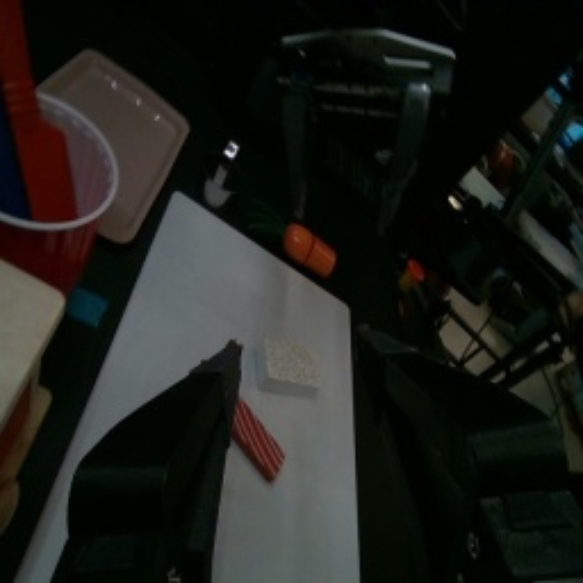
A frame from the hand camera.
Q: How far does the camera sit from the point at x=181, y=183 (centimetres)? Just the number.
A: 46
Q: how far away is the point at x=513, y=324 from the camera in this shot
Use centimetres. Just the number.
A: 231
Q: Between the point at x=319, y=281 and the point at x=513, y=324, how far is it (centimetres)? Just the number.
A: 231
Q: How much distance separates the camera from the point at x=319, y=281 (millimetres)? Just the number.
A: 515
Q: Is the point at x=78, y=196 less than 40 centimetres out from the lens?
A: yep
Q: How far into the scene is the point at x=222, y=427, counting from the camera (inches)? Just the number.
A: 5
